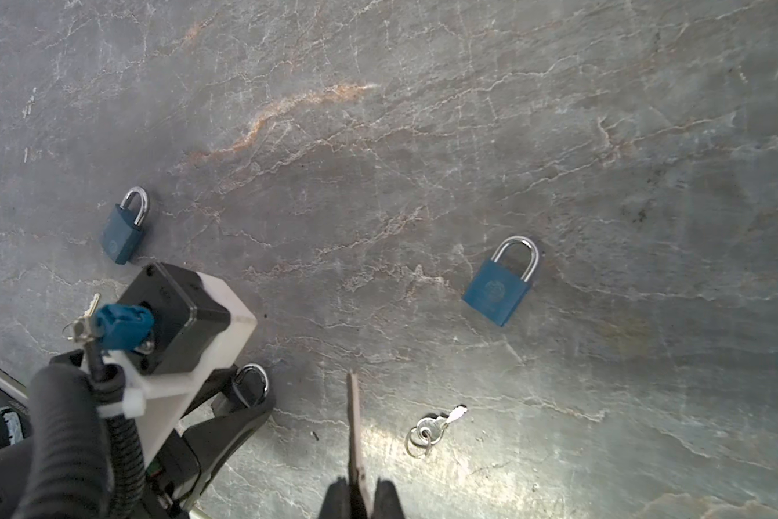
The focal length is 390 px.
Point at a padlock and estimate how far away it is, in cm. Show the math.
Location: (496, 291)
Endpoints: (481, 313), (530, 239)
Apparent size = √((530 - 481)² + (313 - 239)²) = 89 px
Actual size ≈ 4.3 cm
Distance from the camera = focal length × actual size / apparent size = 390 × 4.3 / 89 = 18.8 cm
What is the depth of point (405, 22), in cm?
23.9
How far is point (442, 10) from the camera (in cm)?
22.9
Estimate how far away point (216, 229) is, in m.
0.302
